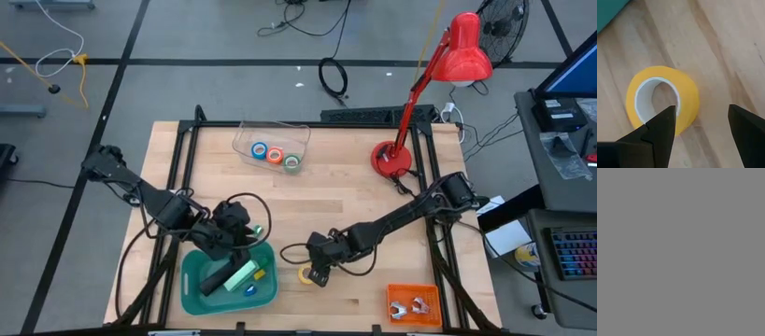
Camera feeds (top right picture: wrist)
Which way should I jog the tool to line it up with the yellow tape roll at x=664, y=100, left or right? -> left
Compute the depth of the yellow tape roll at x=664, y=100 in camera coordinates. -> roughly 6 in
